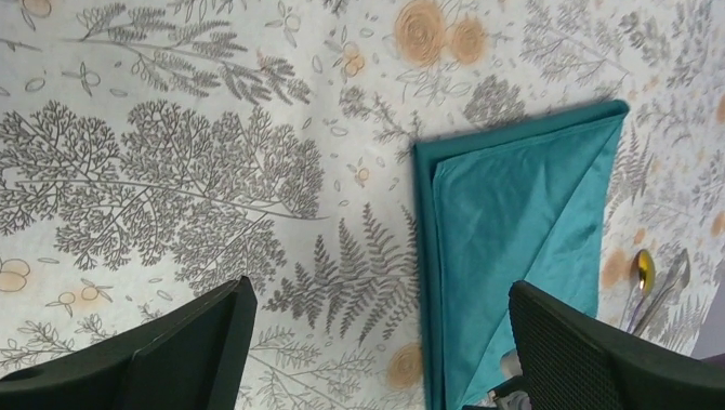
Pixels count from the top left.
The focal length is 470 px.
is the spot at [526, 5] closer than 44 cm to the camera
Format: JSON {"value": true}
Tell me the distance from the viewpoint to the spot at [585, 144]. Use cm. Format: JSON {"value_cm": 38.7}
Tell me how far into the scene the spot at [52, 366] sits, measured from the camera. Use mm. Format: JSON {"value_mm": 80}
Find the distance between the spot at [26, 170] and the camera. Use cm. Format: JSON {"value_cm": 19.8}
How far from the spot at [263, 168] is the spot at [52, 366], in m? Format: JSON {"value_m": 0.180}
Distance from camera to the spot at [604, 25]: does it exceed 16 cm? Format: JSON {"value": true}
